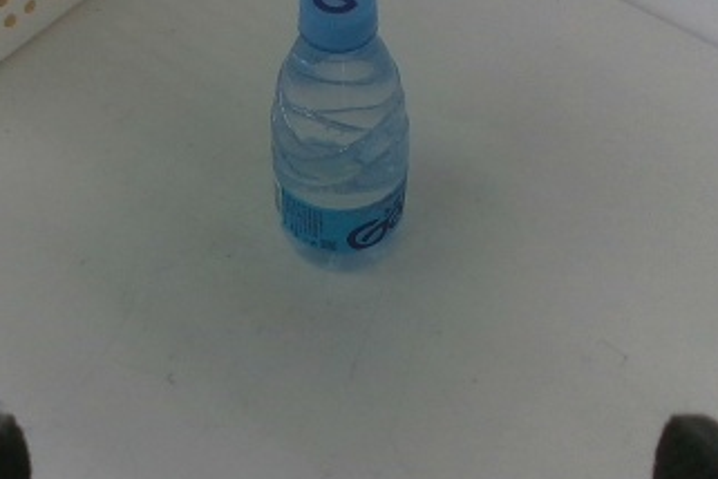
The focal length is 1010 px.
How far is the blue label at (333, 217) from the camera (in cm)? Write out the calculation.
Physical span ~ 6.1 cm
Endpoints: (283, 220), (402, 214)
Apparent span = sqrt((402 - 283)**2 + (220 - 214)**2) = 119 px
Distance from the camera = focal length * physical span / apparent span = 1010 * 6.1 / 119 = 51.8 cm
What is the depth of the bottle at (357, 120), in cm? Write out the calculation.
Physical span ~ 6.3 cm
Endpoints: (271, 120), (408, 120)
Apparent span = 408 - 271 = 137 px
Distance from the camera = focal length * physical span / apparent span = 1010 * 6.3 / 137 = 46.4 cm
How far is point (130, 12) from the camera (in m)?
0.644
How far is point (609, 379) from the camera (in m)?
0.495
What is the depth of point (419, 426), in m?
0.484
